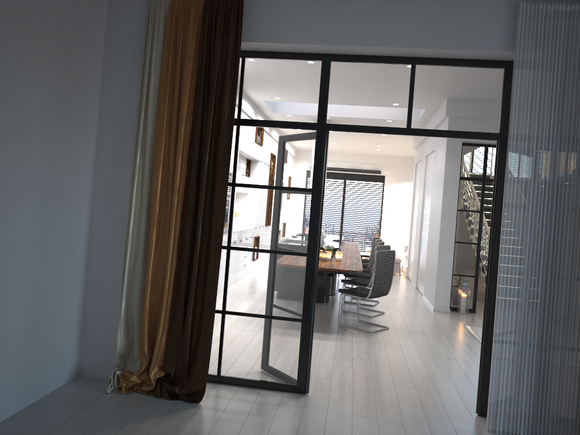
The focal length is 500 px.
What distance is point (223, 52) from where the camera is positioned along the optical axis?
3.79 metres

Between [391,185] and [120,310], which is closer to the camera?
[120,310]

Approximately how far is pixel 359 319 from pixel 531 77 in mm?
4237

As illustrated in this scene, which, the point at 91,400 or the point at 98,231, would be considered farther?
the point at 98,231

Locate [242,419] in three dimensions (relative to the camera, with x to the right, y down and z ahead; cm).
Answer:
(-33, 147, 341)

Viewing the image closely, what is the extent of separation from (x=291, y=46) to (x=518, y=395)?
3037mm

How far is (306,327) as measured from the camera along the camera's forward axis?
3.97 meters

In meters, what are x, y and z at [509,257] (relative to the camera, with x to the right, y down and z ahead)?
(1.55, 0.38, 3.54)

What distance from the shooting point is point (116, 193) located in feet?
13.0

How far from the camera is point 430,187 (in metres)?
9.41

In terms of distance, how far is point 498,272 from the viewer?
11.6 ft

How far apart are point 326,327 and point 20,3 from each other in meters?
4.73

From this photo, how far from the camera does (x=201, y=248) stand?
3750 mm

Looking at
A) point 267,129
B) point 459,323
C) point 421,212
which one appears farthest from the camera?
point 421,212

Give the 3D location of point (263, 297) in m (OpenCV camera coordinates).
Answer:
(-0.21, 0.75, 4.03)

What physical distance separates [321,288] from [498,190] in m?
4.30

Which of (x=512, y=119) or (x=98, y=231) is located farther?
(x=98, y=231)

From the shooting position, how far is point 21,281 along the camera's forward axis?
3.21 meters

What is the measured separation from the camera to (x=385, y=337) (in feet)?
19.7

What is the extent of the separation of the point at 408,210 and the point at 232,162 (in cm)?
1285

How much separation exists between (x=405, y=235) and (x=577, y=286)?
12801 millimetres

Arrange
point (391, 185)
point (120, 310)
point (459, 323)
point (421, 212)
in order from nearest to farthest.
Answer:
point (120, 310), point (459, 323), point (421, 212), point (391, 185)

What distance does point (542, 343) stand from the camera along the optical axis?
351 centimetres
